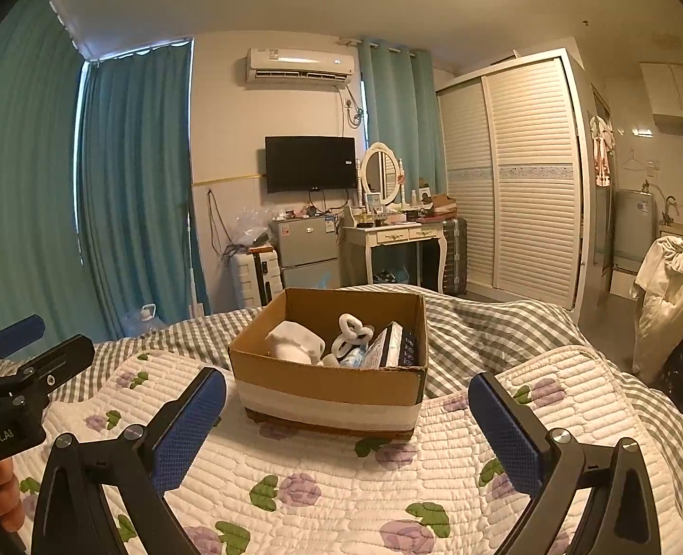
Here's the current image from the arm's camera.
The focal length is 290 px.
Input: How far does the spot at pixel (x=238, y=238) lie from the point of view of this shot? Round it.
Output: 1.8m.
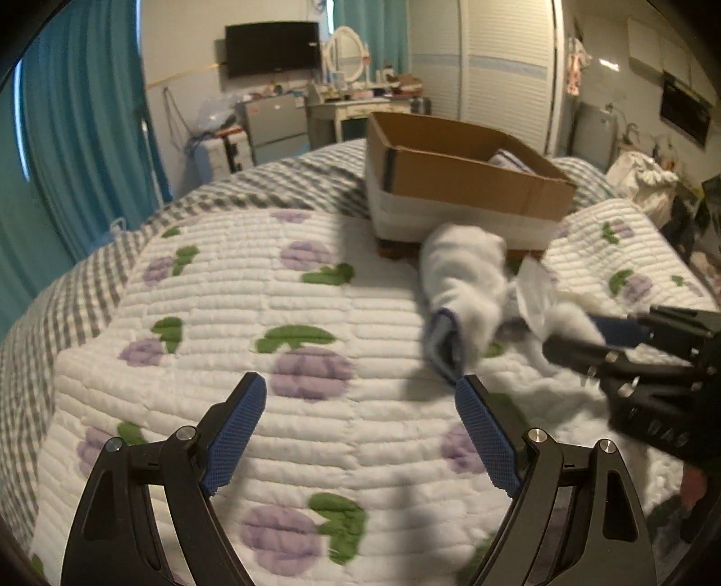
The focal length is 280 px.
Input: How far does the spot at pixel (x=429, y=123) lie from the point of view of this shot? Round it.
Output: 0.3m.
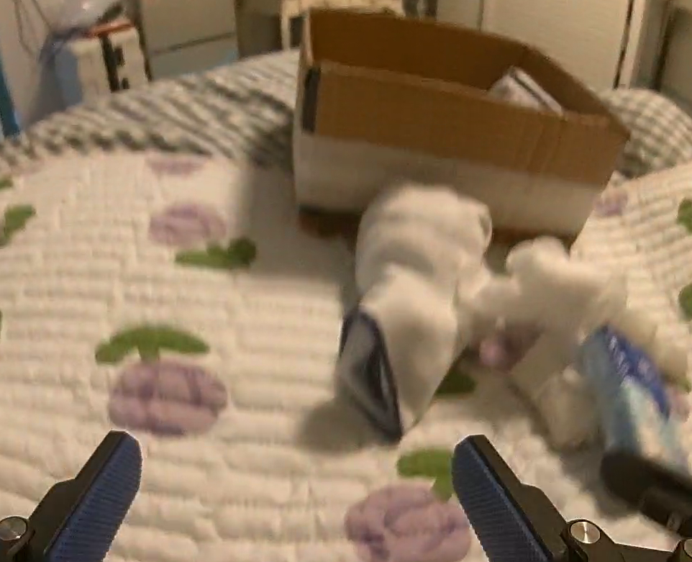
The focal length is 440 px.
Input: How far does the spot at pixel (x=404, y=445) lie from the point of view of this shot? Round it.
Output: 0.2m.
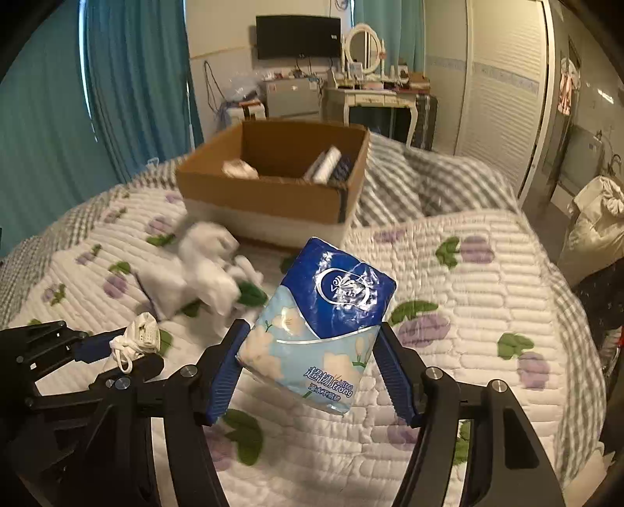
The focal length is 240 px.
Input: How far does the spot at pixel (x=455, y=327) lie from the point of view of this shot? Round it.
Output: 0.2m.
